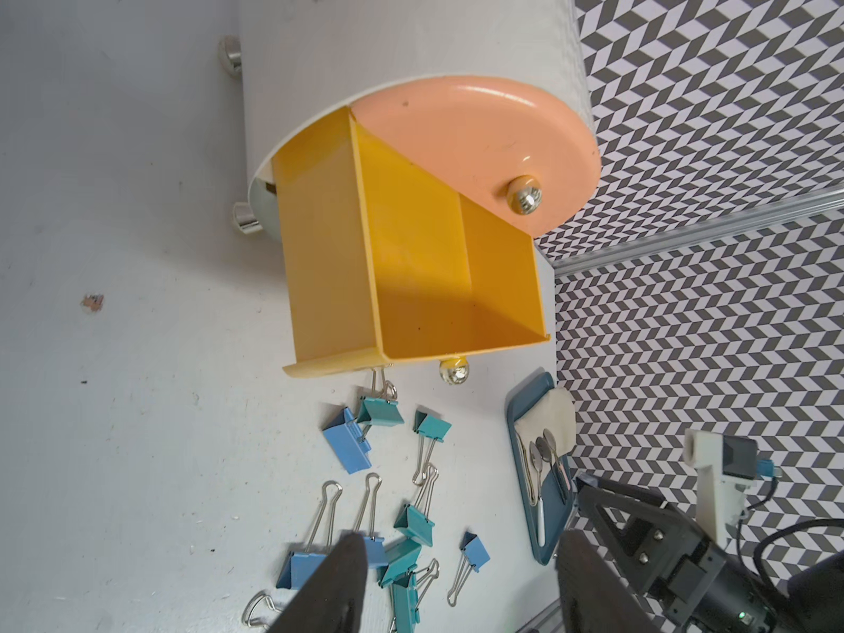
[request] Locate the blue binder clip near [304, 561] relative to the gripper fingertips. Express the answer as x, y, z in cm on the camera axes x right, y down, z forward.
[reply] (-11.6, 12.1, 19.6)
